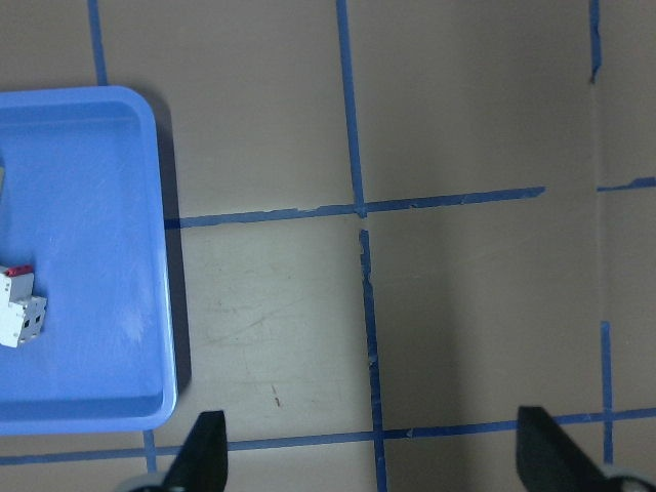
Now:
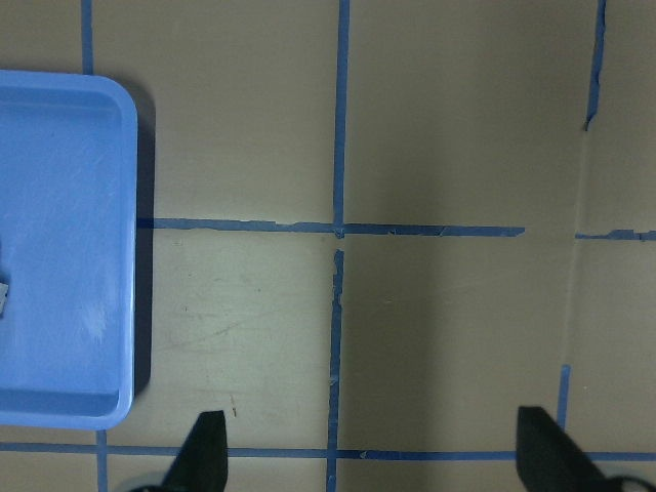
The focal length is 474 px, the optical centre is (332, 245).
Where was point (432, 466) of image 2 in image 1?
[480, 438]
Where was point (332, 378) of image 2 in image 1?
[371, 358]
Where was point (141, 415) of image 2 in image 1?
[186, 412]
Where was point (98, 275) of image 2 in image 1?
[132, 279]
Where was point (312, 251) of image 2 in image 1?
[336, 234]
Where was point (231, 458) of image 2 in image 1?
[278, 449]
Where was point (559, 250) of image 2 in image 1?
[582, 205]
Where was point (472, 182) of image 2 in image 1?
[487, 148]
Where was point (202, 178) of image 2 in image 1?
[222, 174]
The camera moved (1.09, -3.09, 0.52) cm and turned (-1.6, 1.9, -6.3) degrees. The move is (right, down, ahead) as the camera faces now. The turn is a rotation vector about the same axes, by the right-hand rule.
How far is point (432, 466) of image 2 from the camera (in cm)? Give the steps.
Same point in image 1: (480, 438)
Lens distortion: small
Corrected for the turn = (480, 438) rotated by (1.6, -1.9, 6.3) degrees = (441, 435)
Parallax in y = 435 - 466 = -31 px
Pixels from centre = 435 - 245 = 190 px
Depth = (focal length * move down - pixels from centre * move ahead) / parallax = (474 * (-3.09) - 190 * 0.52) / (-31) = (-1464.66 - 98.8) / (-31) = -1563.46 / (-31) = 50.4 cm
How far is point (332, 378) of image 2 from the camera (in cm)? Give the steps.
Same point in image 1: (371, 358)
Lens distortion: small
Corrected for the turn = (371, 358) rotated by (1.6, -1.9, 6.3) degrees = (343, 347)
Parallax in y = 347 - 378 = -31 px
Pixels from centre = 347 - 245 = 102 px
Depth = (focal length * move down - pixels from centre * move ahead) / parallax = (474 * (-3.09) - 102 * 0.52) / (-31) = (-1464.66 - 53.04) / (-31) = -1517.7 / (-31) = 49.0 cm
